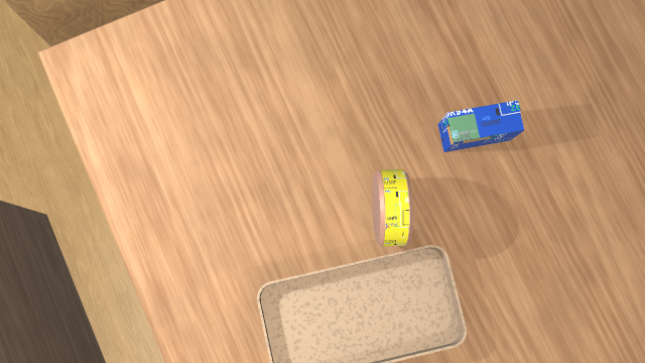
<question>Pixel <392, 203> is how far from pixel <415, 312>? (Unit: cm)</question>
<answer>15 cm</answer>
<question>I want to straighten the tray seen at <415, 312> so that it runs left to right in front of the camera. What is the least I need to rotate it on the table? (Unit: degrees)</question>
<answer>13°</answer>
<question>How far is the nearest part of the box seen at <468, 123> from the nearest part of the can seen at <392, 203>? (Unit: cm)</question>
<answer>6 cm</answer>
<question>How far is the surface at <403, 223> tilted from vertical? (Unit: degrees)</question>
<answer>60°</answer>
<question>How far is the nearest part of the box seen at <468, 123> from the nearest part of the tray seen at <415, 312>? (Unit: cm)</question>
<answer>11 cm</answer>
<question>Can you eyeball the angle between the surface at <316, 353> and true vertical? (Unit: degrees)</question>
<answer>90°</answer>
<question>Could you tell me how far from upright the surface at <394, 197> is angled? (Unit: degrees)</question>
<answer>82°</answer>
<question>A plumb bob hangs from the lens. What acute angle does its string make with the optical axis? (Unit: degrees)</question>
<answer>9°</answer>
